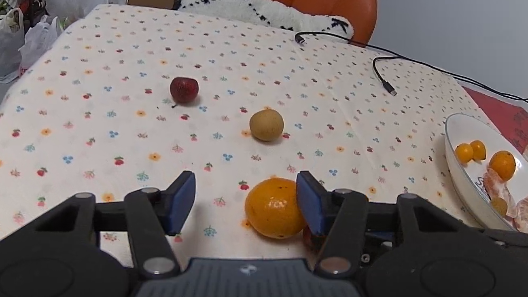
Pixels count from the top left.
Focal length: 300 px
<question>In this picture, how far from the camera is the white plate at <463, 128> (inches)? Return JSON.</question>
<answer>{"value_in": 12}</answer>
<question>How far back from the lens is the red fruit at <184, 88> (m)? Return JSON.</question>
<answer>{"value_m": 0.25}</answer>
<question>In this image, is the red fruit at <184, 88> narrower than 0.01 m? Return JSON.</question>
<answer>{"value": false}</answer>
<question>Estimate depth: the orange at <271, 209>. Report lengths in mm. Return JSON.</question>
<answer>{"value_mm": 161}</answer>
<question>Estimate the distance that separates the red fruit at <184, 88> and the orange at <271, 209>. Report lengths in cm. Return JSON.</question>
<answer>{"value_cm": 13}</answer>
